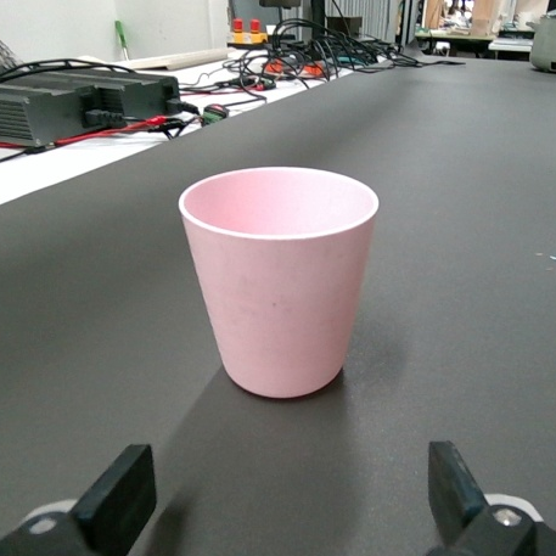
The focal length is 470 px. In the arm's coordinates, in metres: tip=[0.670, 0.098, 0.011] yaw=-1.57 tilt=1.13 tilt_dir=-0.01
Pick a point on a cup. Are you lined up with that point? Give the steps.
Cup: at (279, 284)
Going straight down, the gripper lands at: (294, 485)
Offset right in the image ≈ -0.004 m
Offset up in the image ≈ 0.033 m
Image right, in the arm's axes = (cos(yaw), sin(yaw)) = (cos(-1.57), sin(-1.57)) = (0.001, -1.000)
Image up, in the arm's axes = (-sin(yaw), cos(yaw)) = (1.000, 0.001)
Move = offset right × image right + offset up × image up = -0.004 × (0.001, -1.000) + 0.033 × (1.000, 0.001) = (0.033, 0.004) m
Goal = tip + move = (0.670, 0.098) + (0.033, 0.004) = (0.703, 0.102) m
Distance to move = √(0.033² + 0.004²) = 0.033 m
Lined up (within 0.02 m)? 0.033 ≥ 0.02, so no
